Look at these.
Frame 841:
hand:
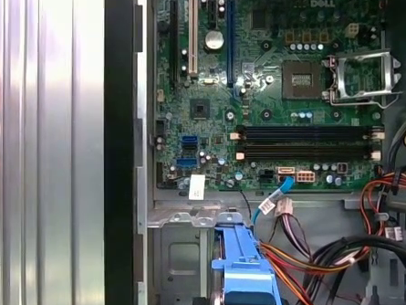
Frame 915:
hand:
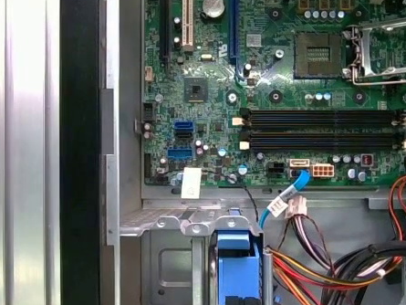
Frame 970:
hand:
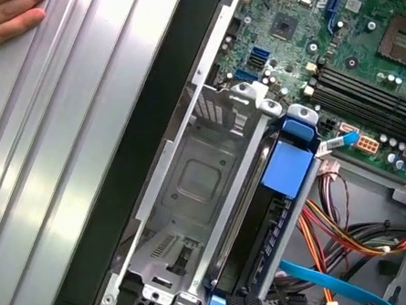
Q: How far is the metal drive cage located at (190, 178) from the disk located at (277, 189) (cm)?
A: 16.5 cm
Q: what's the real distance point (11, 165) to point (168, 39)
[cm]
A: 26.2 cm
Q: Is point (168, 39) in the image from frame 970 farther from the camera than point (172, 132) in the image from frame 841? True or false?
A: false
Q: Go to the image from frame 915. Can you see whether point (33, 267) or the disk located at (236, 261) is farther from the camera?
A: point (33, 267)
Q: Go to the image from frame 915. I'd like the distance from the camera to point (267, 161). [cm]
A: 32.0 cm
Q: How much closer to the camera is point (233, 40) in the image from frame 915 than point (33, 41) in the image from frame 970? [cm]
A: 4.9 cm
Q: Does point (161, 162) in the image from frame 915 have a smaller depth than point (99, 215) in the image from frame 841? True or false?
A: true
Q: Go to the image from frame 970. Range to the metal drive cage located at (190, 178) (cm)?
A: 35.2 cm
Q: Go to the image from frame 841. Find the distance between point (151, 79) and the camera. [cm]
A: 39.3 cm
